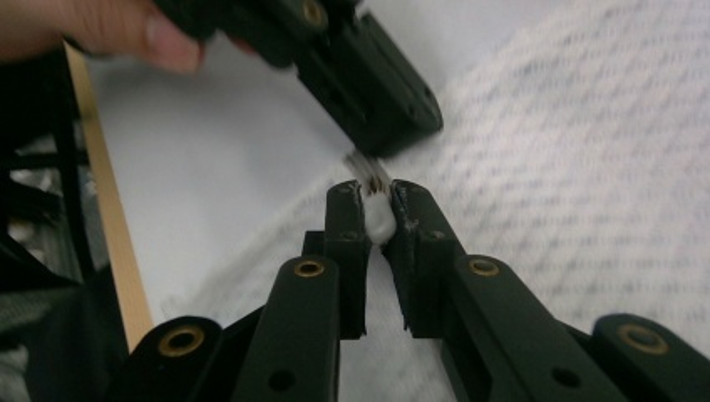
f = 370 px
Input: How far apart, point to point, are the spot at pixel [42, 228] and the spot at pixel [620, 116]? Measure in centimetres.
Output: 144.6 centimetres
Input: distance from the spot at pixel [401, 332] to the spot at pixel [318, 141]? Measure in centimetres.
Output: 7.6 centimetres
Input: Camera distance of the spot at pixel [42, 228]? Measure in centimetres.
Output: 110.9 centimetres
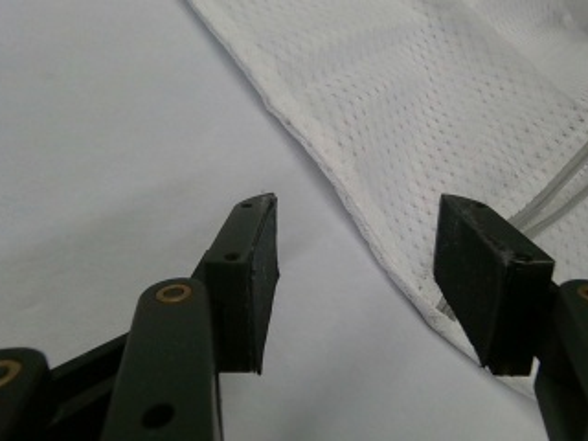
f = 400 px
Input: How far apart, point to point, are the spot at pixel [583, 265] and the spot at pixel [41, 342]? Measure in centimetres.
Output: 23.2 centimetres
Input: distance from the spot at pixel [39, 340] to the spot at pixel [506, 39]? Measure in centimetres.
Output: 27.9 centimetres
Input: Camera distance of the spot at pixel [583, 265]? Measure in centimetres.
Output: 19.4 centimetres
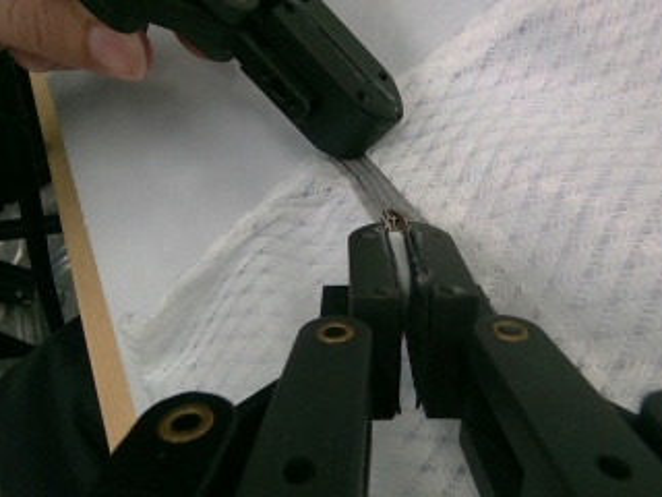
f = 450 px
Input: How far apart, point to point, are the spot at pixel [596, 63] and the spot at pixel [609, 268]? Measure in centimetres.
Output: 5.6 centimetres
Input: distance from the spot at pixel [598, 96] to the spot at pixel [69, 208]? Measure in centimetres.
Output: 21.6 centimetres
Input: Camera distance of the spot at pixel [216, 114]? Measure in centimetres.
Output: 18.2 centimetres
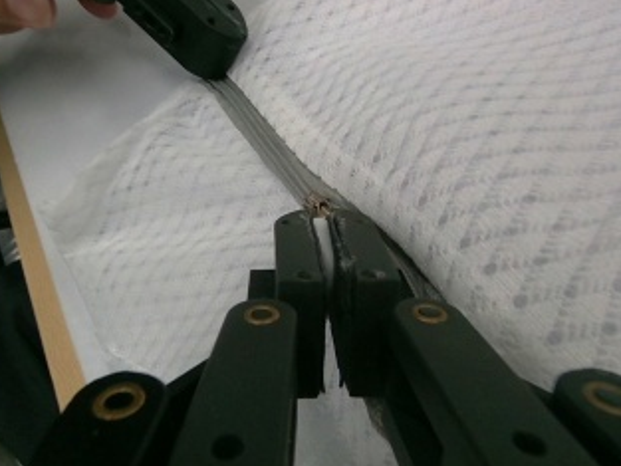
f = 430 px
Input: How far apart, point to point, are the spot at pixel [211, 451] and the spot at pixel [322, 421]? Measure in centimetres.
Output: 5.4 centimetres
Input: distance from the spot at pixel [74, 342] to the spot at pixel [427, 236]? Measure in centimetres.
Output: 13.2 centimetres
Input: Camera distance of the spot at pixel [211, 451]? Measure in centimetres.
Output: 4.6 centimetres
